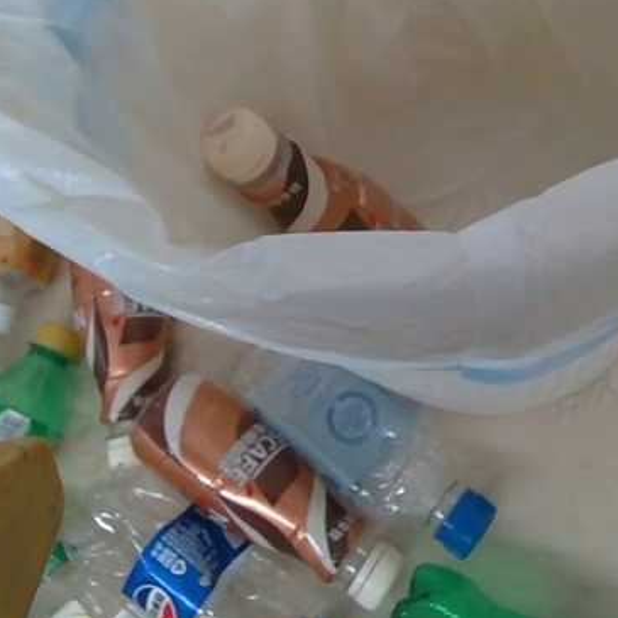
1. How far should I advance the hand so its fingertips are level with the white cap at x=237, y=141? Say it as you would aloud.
nine inches
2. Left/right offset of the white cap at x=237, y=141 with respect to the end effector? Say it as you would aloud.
three inches left
